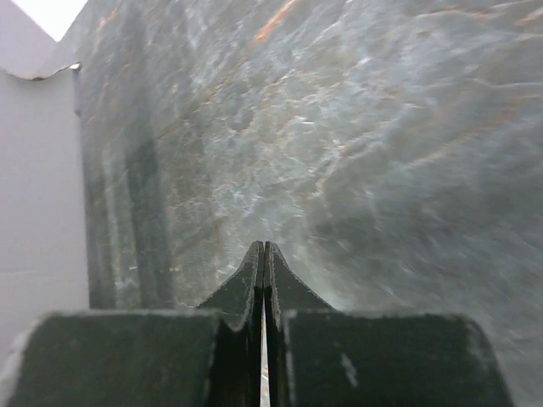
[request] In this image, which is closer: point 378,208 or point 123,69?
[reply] Point 378,208
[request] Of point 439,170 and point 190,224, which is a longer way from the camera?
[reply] Point 190,224
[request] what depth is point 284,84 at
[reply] 6.9 inches
